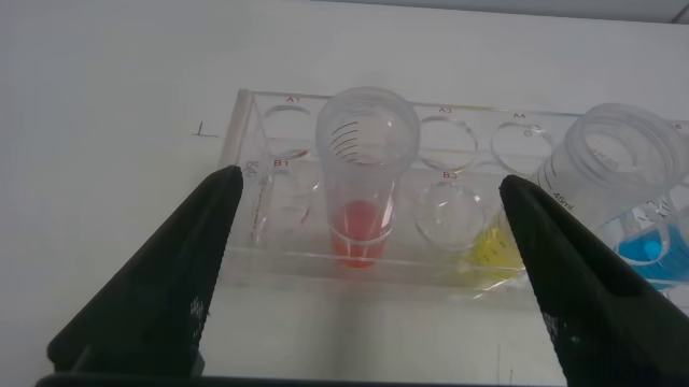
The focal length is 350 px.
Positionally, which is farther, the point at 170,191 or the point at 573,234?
the point at 170,191

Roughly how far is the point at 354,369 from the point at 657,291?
0.143 m

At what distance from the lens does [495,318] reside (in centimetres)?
19.5

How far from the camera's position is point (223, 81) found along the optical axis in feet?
0.930

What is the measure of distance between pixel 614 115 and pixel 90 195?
0.945ft

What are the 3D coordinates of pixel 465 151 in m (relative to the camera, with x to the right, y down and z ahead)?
(0.083, -0.031, 0.235)

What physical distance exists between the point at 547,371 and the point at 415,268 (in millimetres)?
86

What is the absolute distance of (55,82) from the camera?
28.4cm

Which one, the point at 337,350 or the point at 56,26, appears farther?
the point at 56,26

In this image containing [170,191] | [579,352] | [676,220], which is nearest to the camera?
[579,352]

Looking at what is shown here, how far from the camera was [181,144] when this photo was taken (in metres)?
0.255

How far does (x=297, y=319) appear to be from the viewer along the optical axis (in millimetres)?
195

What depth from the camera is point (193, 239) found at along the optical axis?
8.5 centimetres

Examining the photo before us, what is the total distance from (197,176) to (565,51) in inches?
12.33

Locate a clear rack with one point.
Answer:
(282, 215)

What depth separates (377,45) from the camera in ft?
0.973

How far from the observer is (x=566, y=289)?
83mm

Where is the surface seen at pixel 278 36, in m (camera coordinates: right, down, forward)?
(-0.056, -0.142, 0.306)
